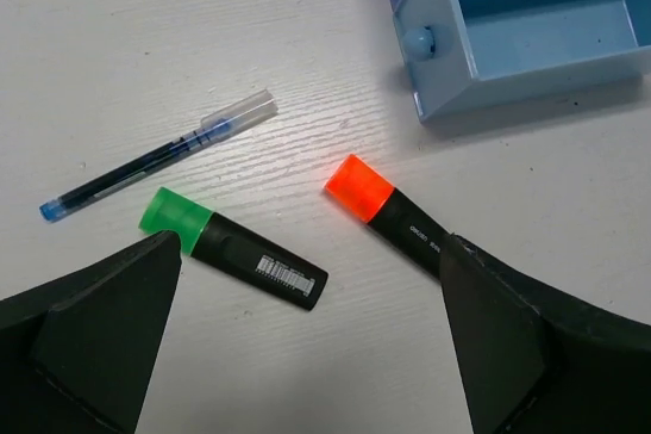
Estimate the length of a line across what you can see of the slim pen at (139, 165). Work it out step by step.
True size ≈ 14.3 cm
Edge pixels: (42, 215), (273, 99)
Size in the image = √((273 − 42)² + (215 − 99)²) = 258 px
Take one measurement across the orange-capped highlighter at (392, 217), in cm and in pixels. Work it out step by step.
True size ≈ 2.5 cm
Edge pixels: (380, 233), (408, 198)
Size in the image = √((408 − 380)² + (233 − 198)²) = 45 px
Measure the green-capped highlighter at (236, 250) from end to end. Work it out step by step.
True size ≈ 10.4 cm
Edge pixels: (147, 206), (321, 293)
Size in the image = √((321 − 147)² + (293 − 206)²) = 195 px
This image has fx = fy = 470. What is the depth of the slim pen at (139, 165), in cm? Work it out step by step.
Depth = focal length × true size / size in the image = 470 × 14.3 / 258 = 26.1 cm
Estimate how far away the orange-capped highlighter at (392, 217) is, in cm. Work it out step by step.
Depth = focal length × true size / size in the image = 470 × 2.5 / 45 = 26.1 cm
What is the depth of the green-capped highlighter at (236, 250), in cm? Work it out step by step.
Depth = focal length × true size / size in the image = 470 × 10.4 / 195 = 25.1 cm
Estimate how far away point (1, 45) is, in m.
0.26
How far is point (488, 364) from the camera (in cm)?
10.4
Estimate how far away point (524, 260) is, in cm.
28.7
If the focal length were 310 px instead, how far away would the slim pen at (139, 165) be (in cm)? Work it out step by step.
Depth = focal length × true size / size in the image = 310 × 14.3 / 258 = 17.2 cm
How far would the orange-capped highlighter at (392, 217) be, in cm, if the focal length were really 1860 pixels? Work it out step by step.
Depth = focal length × true size / size in the image = 1860 × 2.5 / 45 = 103.3 cm
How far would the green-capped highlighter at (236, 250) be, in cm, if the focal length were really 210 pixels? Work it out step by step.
Depth = focal length × true size / size in the image = 210 × 10.4 / 195 = 11.2 cm
